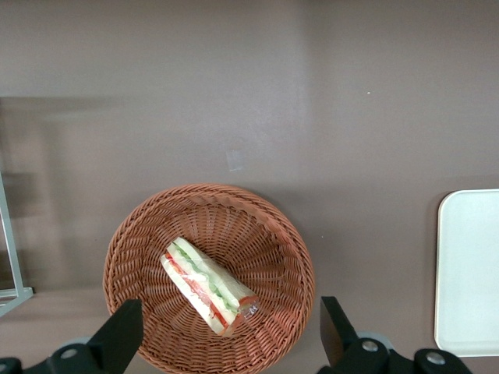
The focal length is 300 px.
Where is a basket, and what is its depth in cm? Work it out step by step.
Pixel: (125, 242)
Endpoints: (103, 278), (313, 278)
Size in the image = 313 - 103 = 210 px
Actual size ≈ 29.6 cm
Distance from the camera = focal length × actual size / size in the image = 300 × 29.6 / 210 = 42.3 cm
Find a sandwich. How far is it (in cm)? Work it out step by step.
Pixel: (207, 285)
Endpoints: (189, 301), (222, 268)
Size in the image = √((222 - 189)² + (301 - 268)²) = 47 px
Actual size ≈ 5.9 cm
Distance from the camera = focal length × actual size / size in the image = 300 × 5.9 / 47 = 37.7 cm
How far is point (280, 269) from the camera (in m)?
0.460
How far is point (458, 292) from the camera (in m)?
0.467
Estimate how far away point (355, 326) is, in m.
0.482
